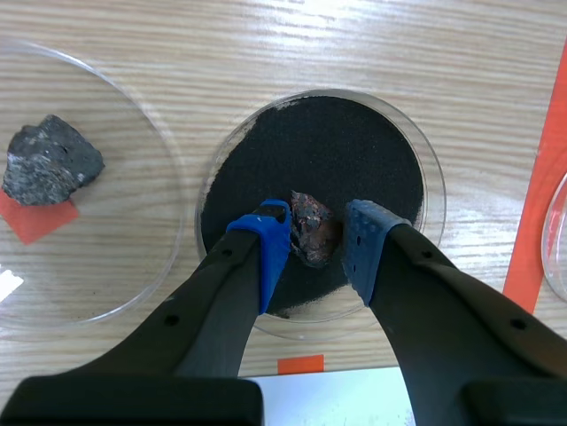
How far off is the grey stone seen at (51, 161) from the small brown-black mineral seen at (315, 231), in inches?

3.8 inches

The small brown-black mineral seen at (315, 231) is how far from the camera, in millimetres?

148 millimetres

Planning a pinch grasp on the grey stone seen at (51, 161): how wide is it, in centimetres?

2.6 centimetres

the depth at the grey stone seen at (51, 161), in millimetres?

94 millimetres

